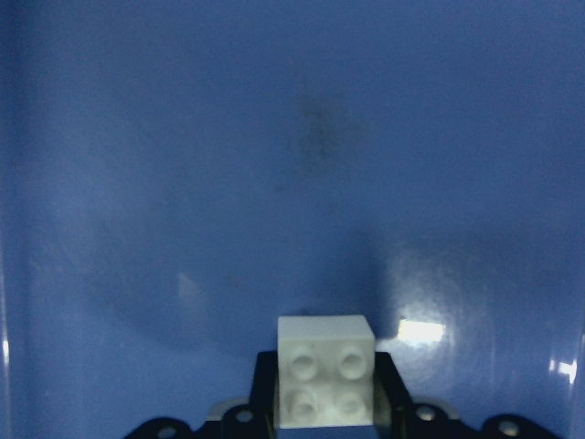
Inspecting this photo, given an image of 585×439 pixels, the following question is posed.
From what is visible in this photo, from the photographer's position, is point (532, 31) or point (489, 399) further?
point (489, 399)

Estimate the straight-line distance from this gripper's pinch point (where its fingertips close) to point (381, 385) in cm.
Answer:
3.2

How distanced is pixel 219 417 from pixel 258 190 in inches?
2.74

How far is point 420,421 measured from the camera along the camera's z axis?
0.109m

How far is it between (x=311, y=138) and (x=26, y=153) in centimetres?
9.2

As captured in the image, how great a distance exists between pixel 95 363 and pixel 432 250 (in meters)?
0.125

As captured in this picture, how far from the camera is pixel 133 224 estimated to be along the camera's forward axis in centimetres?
14.2

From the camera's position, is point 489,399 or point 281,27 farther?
point 489,399

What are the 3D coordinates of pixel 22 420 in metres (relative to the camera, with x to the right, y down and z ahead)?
(-0.097, 0.072, 0.149)

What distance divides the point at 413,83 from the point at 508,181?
0.157 feet

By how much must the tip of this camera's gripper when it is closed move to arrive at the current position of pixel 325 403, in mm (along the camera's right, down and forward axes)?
(-2, 1, -24)

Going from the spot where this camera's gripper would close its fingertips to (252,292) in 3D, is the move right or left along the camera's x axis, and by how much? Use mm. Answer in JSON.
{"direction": "left", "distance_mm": 27}

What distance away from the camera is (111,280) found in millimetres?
144

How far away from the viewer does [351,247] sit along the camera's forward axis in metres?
0.147

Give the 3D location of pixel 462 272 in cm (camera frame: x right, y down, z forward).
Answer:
(6.0, 1.9, 15.1)

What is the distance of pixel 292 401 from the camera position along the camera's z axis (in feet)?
0.444

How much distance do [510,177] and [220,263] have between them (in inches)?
4.13

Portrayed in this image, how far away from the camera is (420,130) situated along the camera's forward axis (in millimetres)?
143

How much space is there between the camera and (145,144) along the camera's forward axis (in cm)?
13.8

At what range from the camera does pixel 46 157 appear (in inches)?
5.37

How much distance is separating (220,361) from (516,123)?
132 millimetres

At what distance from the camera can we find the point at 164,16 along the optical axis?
132mm

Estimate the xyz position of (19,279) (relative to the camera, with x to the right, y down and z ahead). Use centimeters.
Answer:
(-9.3, 2.0, 14.2)
